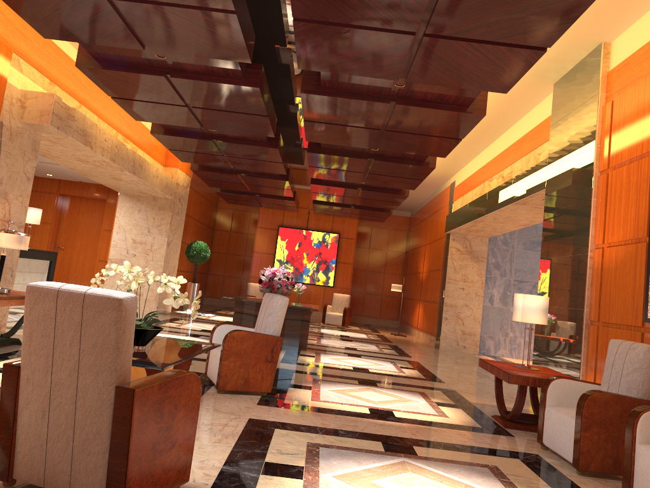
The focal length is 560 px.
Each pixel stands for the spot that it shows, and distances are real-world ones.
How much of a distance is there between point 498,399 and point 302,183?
1220 cm

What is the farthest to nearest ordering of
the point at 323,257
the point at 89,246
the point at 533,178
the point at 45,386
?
the point at 323,257 > the point at 89,246 > the point at 533,178 > the point at 45,386

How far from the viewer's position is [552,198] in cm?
717

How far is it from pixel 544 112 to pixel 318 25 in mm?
4636

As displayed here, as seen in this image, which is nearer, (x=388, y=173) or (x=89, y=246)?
(x=388, y=173)

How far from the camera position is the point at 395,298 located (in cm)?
1999

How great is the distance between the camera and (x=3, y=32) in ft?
21.8

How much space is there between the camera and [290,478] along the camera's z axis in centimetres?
320

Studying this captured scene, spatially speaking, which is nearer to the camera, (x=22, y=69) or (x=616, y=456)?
(x=616, y=456)

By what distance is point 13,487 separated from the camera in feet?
8.59

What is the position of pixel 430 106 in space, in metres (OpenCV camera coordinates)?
(1.22, -1.33, 6.52)

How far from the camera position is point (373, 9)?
441cm

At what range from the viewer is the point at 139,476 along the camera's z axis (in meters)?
2.44

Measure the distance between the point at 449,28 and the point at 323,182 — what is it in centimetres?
782

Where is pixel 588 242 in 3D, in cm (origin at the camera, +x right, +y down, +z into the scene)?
(283, 22, 604)

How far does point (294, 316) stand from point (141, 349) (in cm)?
556

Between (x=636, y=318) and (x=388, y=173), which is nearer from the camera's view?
(x=636, y=318)

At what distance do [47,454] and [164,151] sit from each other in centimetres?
1144

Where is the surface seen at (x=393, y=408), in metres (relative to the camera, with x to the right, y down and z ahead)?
(0.67, 1.84, 5.52)

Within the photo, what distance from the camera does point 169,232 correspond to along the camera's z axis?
13.4m

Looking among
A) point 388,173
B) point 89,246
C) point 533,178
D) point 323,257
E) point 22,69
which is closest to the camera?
point 22,69

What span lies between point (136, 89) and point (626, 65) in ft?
18.6

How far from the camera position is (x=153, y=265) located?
13.2 meters
